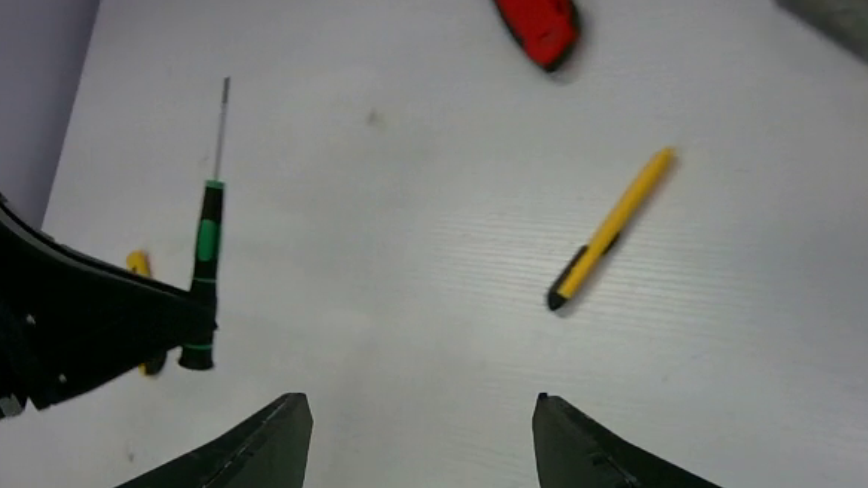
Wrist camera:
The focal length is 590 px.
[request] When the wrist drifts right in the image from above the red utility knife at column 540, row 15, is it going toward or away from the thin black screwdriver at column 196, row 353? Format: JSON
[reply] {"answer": "away from"}
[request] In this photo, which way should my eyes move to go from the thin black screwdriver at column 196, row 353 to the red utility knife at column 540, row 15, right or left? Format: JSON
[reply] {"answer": "right"}
